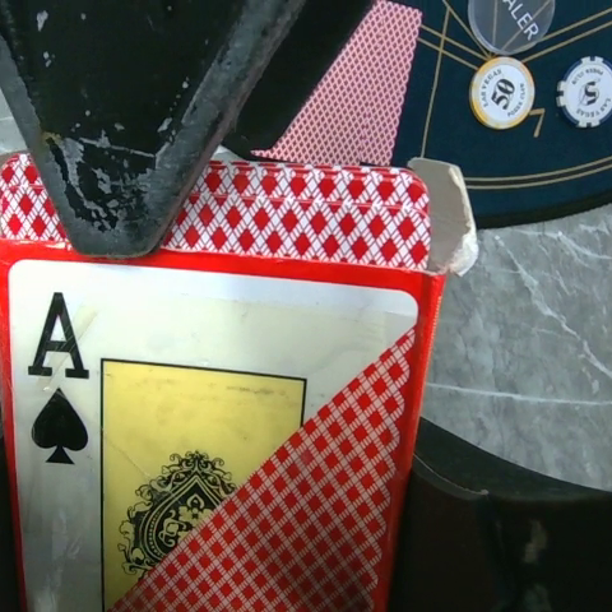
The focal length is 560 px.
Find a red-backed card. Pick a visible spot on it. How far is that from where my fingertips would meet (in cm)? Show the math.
Where the fingertips would meet: pixel (207, 373), depth ≈ 14.9 cm
Red-backed card: pixel (213, 362), depth ≈ 8.0 cm
Forward = object depth - fingertip depth = 8.0 - 14.9 = -6.9 cm
Right of the fingertips ≈ 0.3 cm
Down from the fingertips ≈ -1.0 cm
Total distance = √(forward² + right² + down²) = √((-6.9)² + 0.3² + (-1.0)²) = 7.0 cm
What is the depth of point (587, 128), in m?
0.33
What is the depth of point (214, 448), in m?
0.08
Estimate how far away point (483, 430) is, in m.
0.36
